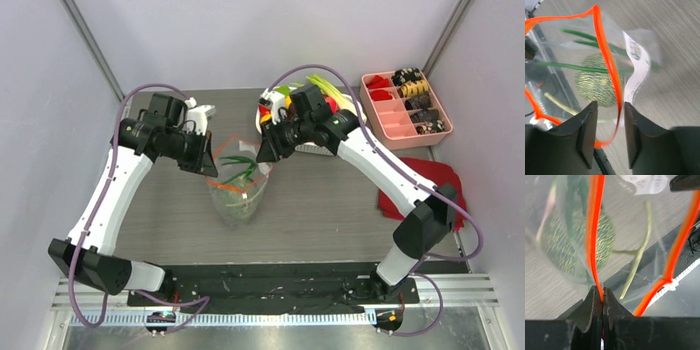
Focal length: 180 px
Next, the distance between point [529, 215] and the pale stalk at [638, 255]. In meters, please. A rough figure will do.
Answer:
approx. 0.28 m
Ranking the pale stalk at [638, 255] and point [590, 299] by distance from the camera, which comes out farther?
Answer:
the pale stalk at [638, 255]
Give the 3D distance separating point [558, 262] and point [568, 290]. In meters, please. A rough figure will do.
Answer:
approx. 0.07 m
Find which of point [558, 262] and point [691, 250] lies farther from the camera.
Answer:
point [691, 250]
